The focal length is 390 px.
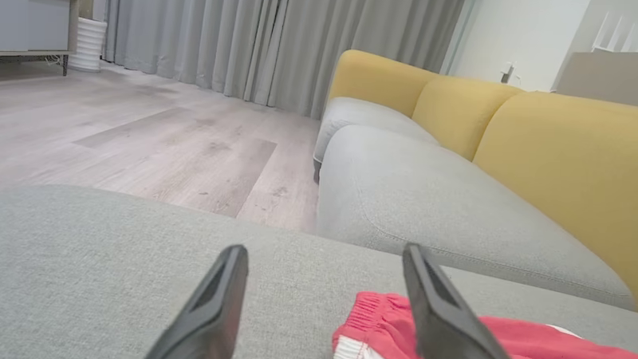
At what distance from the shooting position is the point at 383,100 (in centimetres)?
280.9

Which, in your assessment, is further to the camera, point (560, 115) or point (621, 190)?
point (560, 115)

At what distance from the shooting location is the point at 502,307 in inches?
15.15

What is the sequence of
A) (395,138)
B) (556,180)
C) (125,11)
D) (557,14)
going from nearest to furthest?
(556,180) < (395,138) < (557,14) < (125,11)

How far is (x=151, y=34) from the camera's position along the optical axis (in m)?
3.503

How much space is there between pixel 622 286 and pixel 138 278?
82.0 centimetres

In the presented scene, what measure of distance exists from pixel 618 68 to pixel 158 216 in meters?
1.686

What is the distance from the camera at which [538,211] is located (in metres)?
1.013

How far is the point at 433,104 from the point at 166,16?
8.019ft

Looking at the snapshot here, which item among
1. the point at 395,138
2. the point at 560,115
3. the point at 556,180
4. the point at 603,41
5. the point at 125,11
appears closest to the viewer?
the point at 556,180

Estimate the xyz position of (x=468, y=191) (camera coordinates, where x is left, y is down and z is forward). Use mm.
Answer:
(-346, 29, 905)

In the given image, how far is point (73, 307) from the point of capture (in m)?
0.243

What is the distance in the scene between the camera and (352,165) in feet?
3.334

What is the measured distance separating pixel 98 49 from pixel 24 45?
80.3 centimetres

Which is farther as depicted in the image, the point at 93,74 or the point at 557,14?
the point at 93,74

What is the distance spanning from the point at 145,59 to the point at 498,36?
9.319 feet

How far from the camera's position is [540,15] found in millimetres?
2095

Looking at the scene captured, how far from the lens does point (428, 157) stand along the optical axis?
1192 millimetres

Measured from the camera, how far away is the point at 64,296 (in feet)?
0.825

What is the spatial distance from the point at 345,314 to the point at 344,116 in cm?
165.0

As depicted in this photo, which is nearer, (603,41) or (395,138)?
(395,138)

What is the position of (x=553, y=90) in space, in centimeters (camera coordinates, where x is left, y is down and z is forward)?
(-106.1, -40.1, 179.4)

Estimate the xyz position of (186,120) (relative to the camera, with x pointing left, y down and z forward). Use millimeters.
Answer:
(780, -340, 2355)
